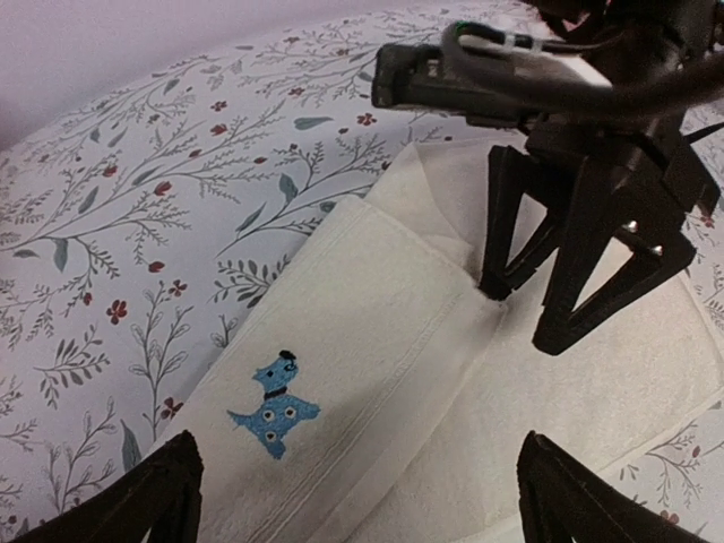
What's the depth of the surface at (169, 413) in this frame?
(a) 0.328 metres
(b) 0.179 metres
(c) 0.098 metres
(b) 0.179 metres
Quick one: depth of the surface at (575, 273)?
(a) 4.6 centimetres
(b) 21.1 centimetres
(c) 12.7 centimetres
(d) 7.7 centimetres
(c) 12.7 centimetres
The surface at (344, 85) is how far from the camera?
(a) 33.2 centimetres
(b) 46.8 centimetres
(a) 33.2 centimetres
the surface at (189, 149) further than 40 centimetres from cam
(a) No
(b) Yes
(a) No
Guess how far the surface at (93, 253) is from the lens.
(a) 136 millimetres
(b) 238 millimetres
(b) 238 millimetres
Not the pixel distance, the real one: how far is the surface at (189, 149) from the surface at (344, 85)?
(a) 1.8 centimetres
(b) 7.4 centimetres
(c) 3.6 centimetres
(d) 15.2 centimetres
(d) 15.2 centimetres
